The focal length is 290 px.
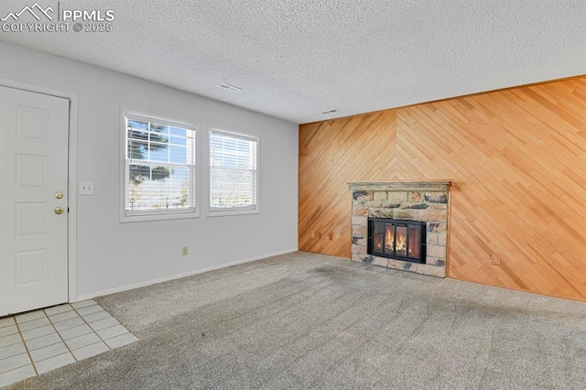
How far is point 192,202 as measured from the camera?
422cm

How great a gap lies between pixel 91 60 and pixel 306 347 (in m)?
3.52

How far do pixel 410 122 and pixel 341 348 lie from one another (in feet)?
11.7

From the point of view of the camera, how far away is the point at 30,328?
2551 millimetres

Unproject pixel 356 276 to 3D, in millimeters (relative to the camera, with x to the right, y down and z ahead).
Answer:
(897, 1155, 4152)

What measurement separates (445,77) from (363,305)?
274 cm

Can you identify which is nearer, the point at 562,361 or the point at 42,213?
the point at 562,361

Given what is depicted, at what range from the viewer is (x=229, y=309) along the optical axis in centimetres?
293

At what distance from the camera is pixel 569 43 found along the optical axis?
2.60 m

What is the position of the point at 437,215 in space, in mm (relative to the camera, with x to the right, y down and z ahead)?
(2086, 298, 4262)

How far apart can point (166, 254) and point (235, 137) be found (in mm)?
2081

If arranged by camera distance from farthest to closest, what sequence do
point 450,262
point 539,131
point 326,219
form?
point 326,219 > point 450,262 > point 539,131

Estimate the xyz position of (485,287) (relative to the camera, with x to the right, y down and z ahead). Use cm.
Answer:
(249, 119, 380)

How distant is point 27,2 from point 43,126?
4.03ft

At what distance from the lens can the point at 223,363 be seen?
202 centimetres

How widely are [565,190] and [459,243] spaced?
1.32 m

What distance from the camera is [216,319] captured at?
2.72m

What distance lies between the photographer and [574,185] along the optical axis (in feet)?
11.1

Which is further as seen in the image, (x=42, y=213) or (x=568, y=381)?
(x=42, y=213)

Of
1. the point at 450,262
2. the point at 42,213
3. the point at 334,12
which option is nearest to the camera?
the point at 334,12

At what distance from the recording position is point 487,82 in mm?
3543

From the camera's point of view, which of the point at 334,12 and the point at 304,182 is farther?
the point at 304,182

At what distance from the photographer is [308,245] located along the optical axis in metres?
5.84
